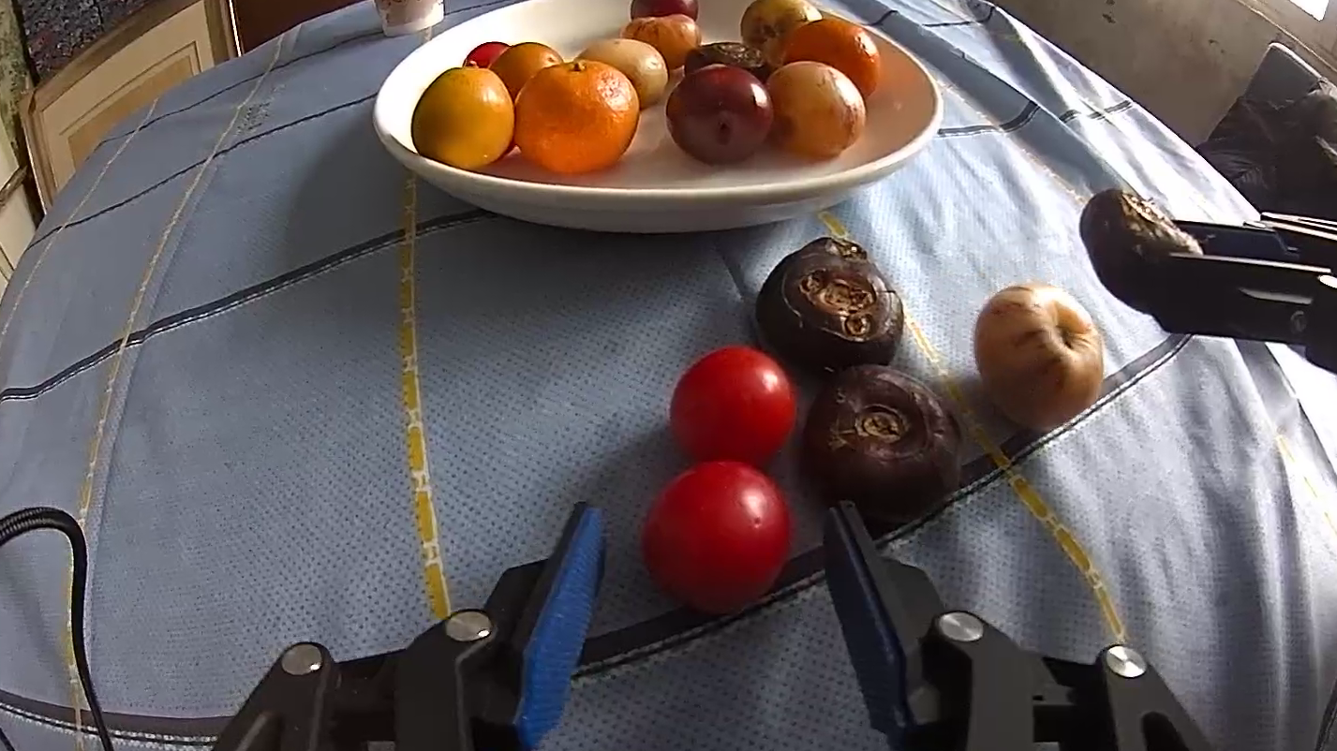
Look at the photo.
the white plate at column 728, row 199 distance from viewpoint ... 6.2 inches.
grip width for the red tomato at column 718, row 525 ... 1.1 inches.
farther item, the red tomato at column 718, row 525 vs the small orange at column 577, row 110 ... The small orange.
